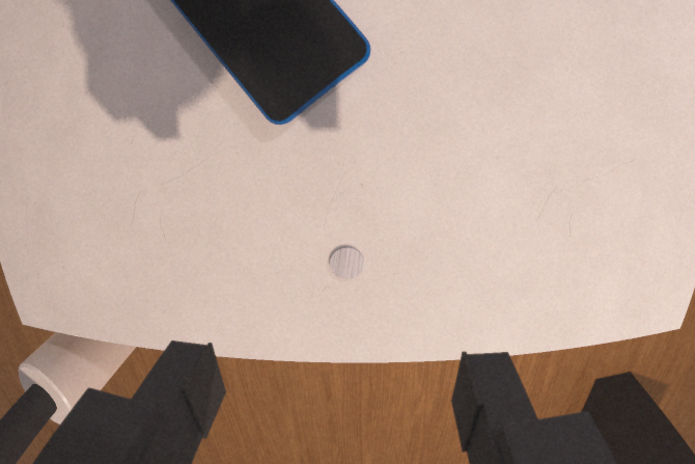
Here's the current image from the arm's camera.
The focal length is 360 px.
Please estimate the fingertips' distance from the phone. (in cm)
16.3 centimetres
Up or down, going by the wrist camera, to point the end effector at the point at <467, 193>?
Up
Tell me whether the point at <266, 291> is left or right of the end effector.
Left
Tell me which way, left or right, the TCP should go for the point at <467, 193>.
Right
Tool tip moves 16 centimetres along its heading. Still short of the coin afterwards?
Nope
